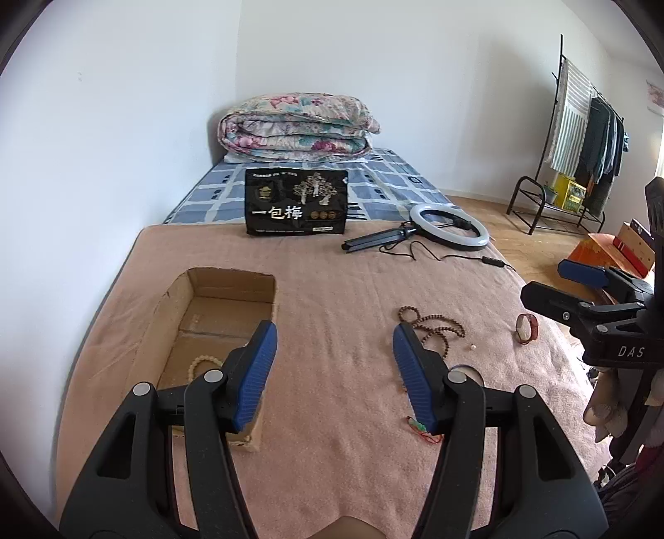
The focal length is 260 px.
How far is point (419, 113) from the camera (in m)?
1.454
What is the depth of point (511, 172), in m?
1.745
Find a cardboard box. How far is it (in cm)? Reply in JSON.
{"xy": [211, 311], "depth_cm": 38.3}
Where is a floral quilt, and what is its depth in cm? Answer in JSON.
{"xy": [286, 126], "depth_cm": 102.0}
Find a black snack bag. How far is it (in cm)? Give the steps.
Position in the image: (284, 201)
Edge pixels: (245, 201), (347, 201)
Apparent span = 347 - 245 = 102 px
Actual span ~ 23.1 cm
Depth = focal length * actual span / apparent span = 260 * 23.1 / 102 = 58.9 cm
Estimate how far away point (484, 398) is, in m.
0.064
